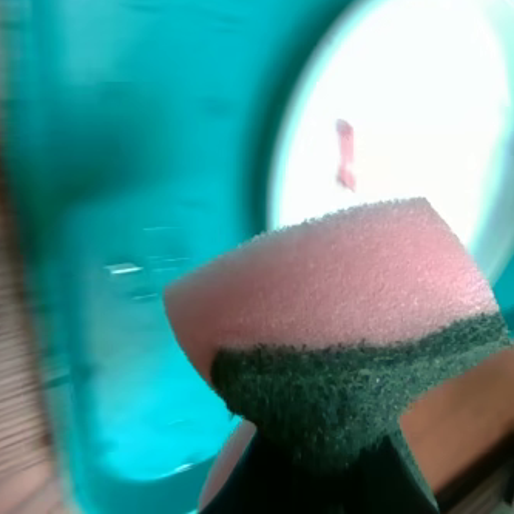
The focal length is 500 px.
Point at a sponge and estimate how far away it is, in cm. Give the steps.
Pixel: (338, 315)
Opposite edges: (227, 402), (475, 267)
Size in pixels = sqrt((475 - 227)^2 + (402 - 267)^2) = 282 px
Physical size ≈ 4.3 cm
Distance from the camera = focal length * physical size / size in pixels = 500 * 4.3 / 282 = 7.6 cm
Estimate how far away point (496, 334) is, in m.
0.08
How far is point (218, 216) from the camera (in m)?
0.20
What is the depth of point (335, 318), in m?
0.07
